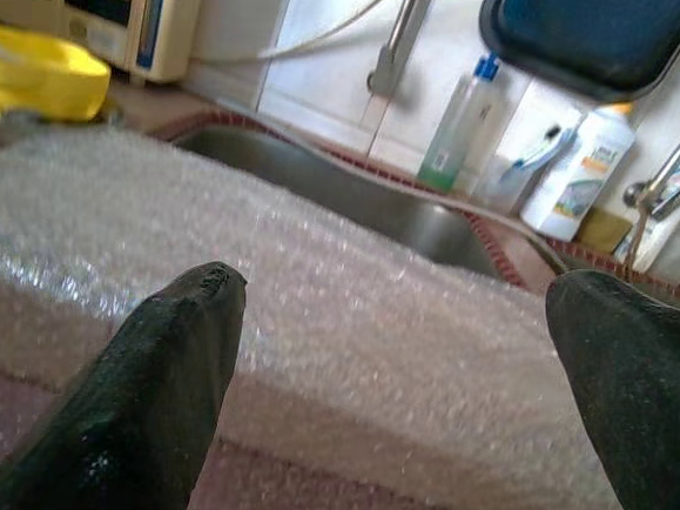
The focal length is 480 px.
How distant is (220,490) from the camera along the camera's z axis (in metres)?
0.27

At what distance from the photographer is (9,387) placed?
0.841 ft

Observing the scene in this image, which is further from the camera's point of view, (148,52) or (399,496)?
(148,52)

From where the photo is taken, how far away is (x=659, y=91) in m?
0.72

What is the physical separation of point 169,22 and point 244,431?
20.21 inches

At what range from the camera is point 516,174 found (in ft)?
2.35

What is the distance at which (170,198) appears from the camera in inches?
12.60

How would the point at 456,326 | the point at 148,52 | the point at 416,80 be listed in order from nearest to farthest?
the point at 456,326, the point at 148,52, the point at 416,80

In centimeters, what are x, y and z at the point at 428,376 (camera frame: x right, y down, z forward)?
(5.1, 7.0, 27.1)

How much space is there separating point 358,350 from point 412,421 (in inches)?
1.90

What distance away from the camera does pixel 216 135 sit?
65.6 centimetres

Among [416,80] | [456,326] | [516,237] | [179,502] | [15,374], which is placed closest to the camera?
[179,502]

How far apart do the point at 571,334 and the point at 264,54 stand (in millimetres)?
727

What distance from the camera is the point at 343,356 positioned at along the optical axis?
0.862 feet

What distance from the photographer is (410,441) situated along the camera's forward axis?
0.829ft

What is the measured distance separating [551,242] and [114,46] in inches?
26.79

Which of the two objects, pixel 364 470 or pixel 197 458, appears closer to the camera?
pixel 197 458

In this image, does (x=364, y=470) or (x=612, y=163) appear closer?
(x=364, y=470)

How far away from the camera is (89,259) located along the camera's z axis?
0.25m

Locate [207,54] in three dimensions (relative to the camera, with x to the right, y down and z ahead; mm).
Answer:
(-206, -312, 731)

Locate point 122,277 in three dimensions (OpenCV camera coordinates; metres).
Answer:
(-0.114, 0.012, 0.249)

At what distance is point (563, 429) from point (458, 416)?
0.216 feet

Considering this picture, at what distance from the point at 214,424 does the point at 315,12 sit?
735 millimetres
